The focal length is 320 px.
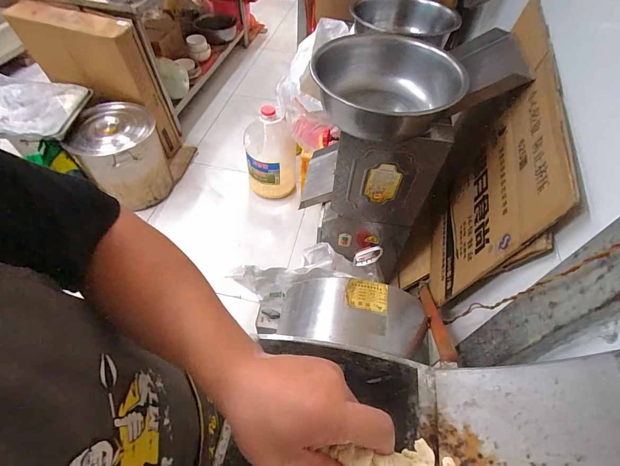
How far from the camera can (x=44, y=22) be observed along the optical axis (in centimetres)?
133.2

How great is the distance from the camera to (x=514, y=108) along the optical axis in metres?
0.84

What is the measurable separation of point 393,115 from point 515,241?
1.227 ft

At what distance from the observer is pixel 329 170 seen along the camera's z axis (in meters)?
1.39

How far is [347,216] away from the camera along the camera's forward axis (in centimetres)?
116.6

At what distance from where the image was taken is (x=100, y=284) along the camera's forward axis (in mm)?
276

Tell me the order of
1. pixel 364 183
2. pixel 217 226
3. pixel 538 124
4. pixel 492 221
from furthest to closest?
pixel 217 226 → pixel 364 183 → pixel 492 221 → pixel 538 124

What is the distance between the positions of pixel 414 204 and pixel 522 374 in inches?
25.15

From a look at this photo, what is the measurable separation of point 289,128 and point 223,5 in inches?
55.09

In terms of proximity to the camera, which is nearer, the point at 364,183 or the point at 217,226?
the point at 364,183

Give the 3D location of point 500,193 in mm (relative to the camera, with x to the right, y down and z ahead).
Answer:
(473, -98, 807)

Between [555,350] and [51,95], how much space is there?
1934mm

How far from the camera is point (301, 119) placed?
1.51 m

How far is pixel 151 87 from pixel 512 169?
1685mm

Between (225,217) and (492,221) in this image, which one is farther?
(225,217)

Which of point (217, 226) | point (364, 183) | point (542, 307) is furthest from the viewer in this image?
point (217, 226)

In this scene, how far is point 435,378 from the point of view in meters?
0.59

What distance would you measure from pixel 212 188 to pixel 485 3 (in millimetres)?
1497

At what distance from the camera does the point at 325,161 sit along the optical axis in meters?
1.41

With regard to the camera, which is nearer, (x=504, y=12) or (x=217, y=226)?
(x=504, y=12)

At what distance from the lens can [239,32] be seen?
2447 millimetres

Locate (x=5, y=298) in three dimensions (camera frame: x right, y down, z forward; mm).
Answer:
(-186, 40, 198)

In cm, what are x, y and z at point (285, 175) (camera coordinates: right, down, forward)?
(-13.0, -30.7, 174.9)
